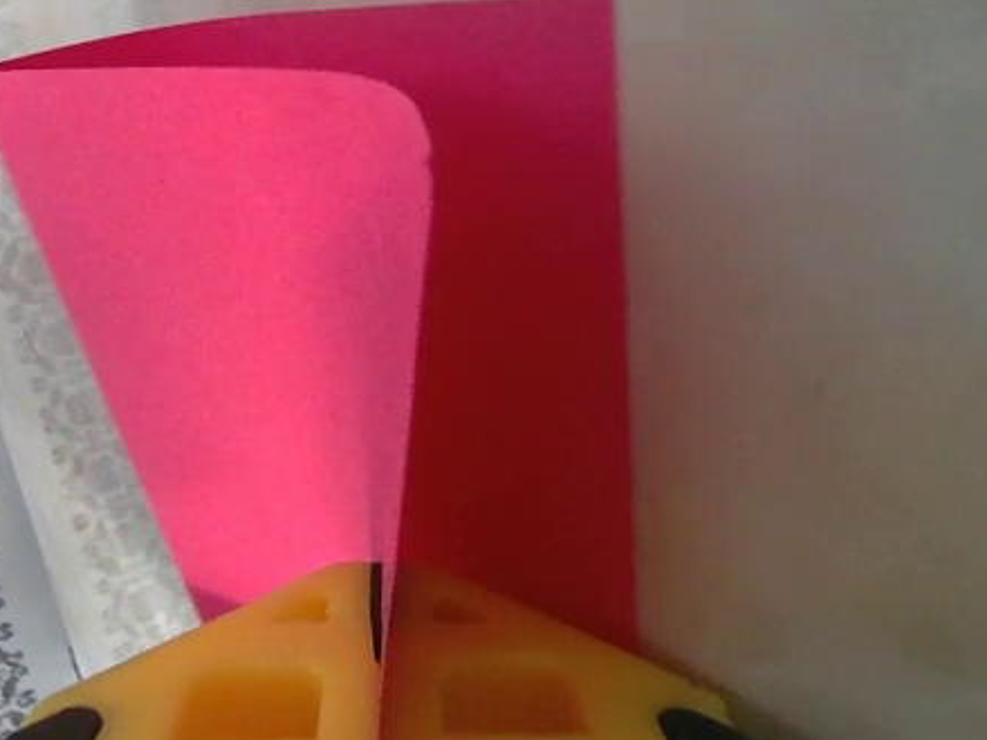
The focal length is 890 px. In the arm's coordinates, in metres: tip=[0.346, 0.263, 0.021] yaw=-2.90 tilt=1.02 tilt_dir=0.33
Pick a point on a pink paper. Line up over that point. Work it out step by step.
Pink paper: pixel (337, 315)
Going straight down, the gripper lands at: (459, 573)
Gap right in the image ≈ -0.014 m
Gap up in the image ≈ 0.028 m
Image right, in the arm's axes = (cos(yaw), sin(yaw)) = (cos(-2.90), sin(-2.90)) = (-0.971, -0.239)
Image up, in the arm's axes = (-sin(yaw), cos(yaw)) = (0.239, -0.971)
Move = gap right × image right + gap up × image up = -0.014 × (-0.971, -0.239) + 0.028 × (0.239, -0.971) = (0.020, -0.024) m
Goal = tip + move = (0.346, 0.263) + (0.020, -0.024) = (0.366, 0.239) m
Distance to move = √(0.020² + (-0.024)²) = 0.031 m
Lined up before the move (within 0.02 m)? 0.031 ≥ 0.02, so no
